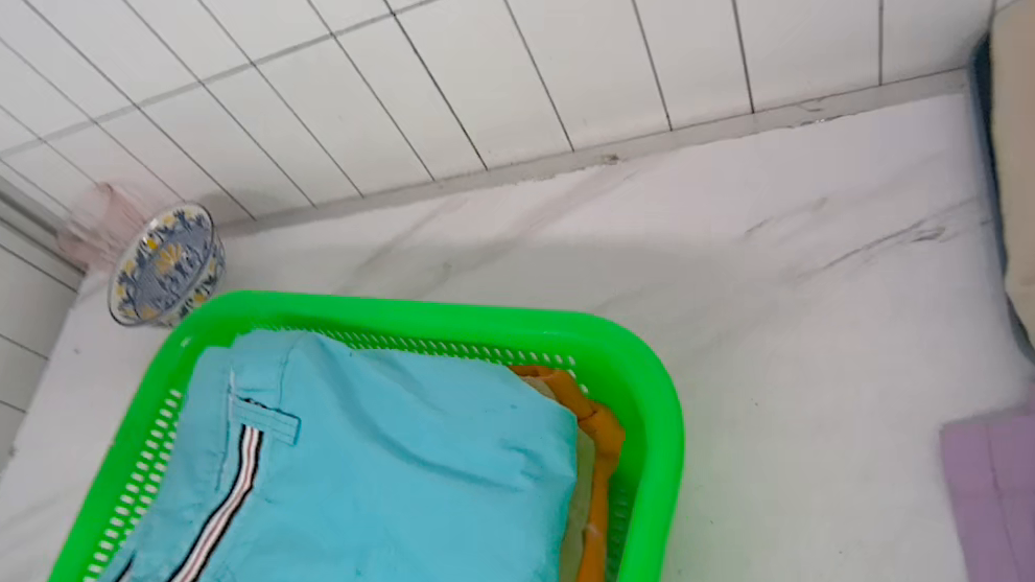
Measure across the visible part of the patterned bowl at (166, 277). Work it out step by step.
True span ≈ 12.1 cm
Edge pixels: (128, 324), (210, 219)
Span in the image = √((210 − 128)² + (324 − 219)²) = 133 px
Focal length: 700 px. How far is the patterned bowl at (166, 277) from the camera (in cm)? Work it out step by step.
Depth = focal length × true span / span in the image = 700 × 12.1 / 133 = 63.7 cm
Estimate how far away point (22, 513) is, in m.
0.67
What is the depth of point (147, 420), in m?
0.50
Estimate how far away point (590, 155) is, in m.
0.55
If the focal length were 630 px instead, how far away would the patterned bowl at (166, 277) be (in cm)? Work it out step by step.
Depth = focal length × true span / span in the image = 630 × 12.1 / 133 = 57.3 cm
